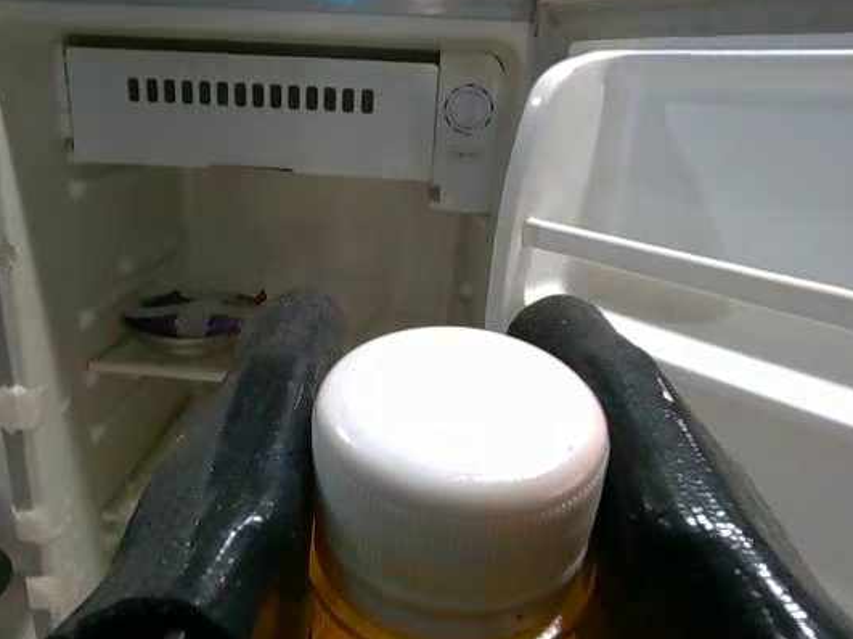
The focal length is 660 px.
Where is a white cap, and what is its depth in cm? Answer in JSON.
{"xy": [463, 439], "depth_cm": 6.1}
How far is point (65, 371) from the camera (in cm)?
57.1
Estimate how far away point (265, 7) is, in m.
0.460
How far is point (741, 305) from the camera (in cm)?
28.0
